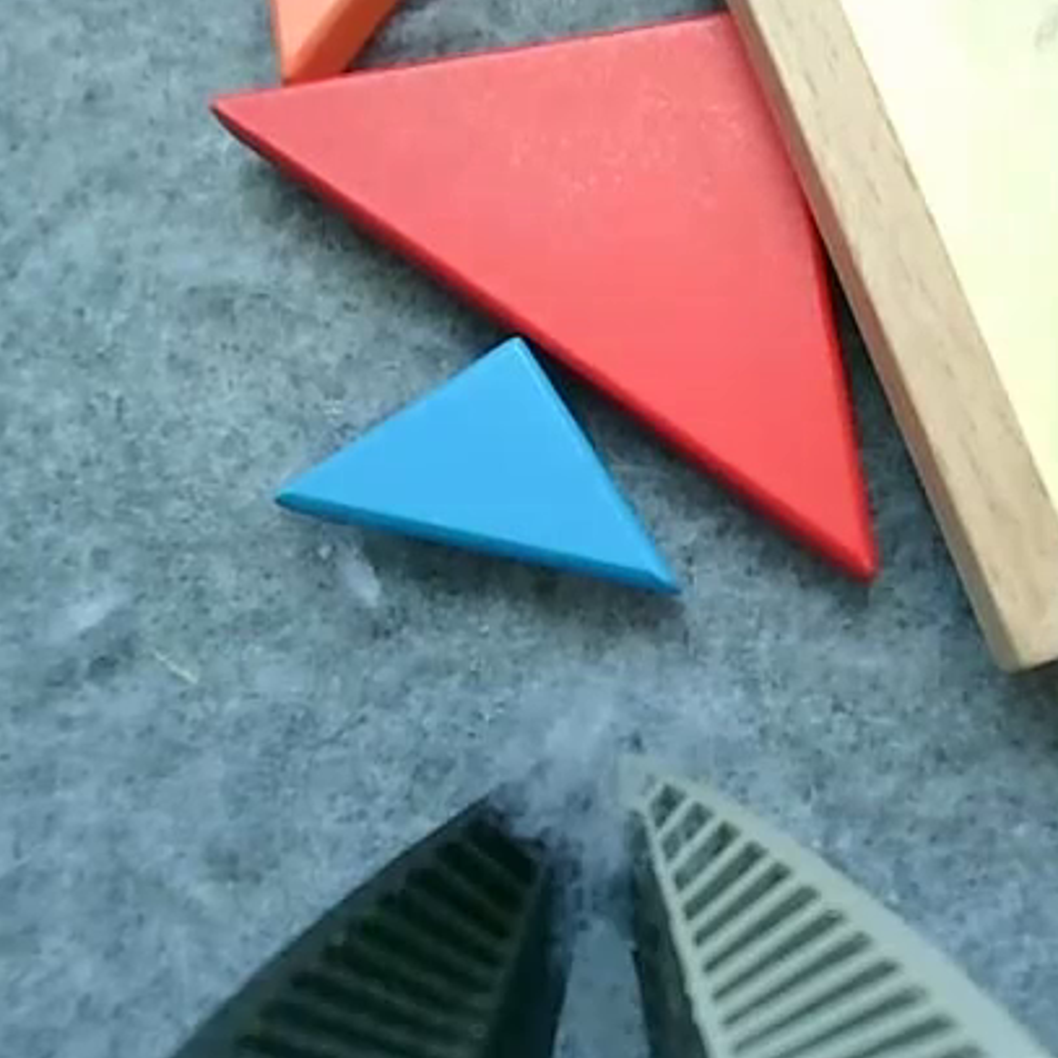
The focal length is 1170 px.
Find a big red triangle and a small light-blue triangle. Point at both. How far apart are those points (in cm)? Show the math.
Big red triangle: at (627, 224), depth: about 13.3 cm
Small light-blue triangle: at (482, 471), depth: about 13.2 cm
Gap across the image: about 3.2 cm
Depth gap = 13.3 - 13.2 = 0.1 cm
Distance = sqrt(gap across the image^2 + depth gap^2) = sqrt(3.2^2 + 0.1^2) = 3.2 cm
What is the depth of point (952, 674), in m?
0.13
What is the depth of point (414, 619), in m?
0.14
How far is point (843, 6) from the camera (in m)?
0.13
